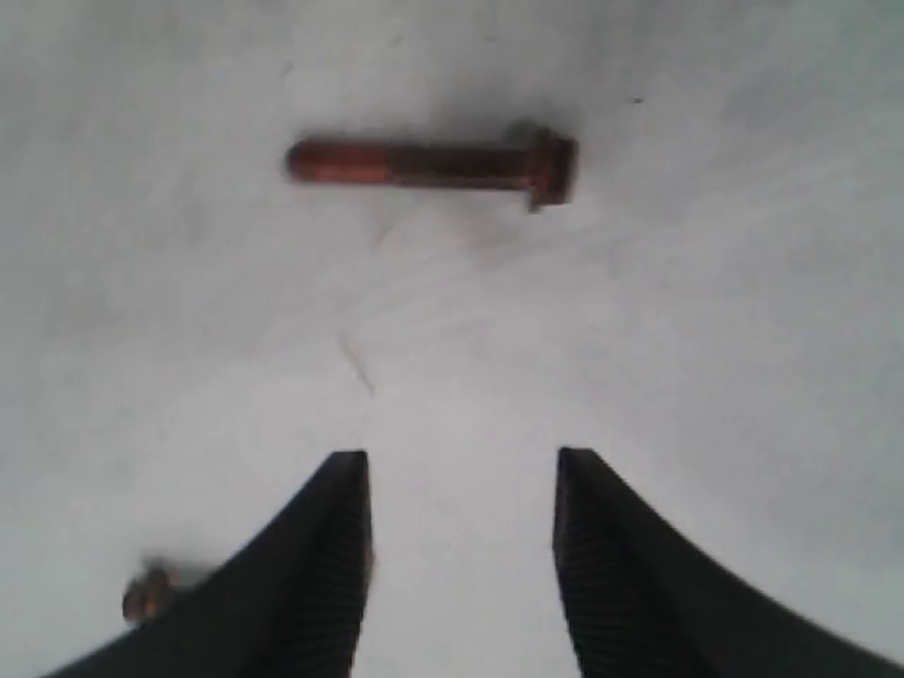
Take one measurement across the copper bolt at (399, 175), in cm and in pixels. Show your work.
Physical span ~ 7.6 cm
Endpoints: (297, 180), (574, 168)
Apparent span = sqrt((574 - 297)**2 + (180 - 168)**2) = 277 px
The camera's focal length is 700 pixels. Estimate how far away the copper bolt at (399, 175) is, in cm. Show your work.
Depth = focal length * physical span / apparent span = 700 * 7.6 / 277 = 19.2 cm
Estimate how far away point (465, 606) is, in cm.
26.2
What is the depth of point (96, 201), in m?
0.208
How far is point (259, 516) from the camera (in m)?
0.256
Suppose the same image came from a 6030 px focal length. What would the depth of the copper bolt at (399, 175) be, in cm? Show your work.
Depth = focal length * physical span / apparent span = 6030 * 7.6 / 277 = 165.4 cm
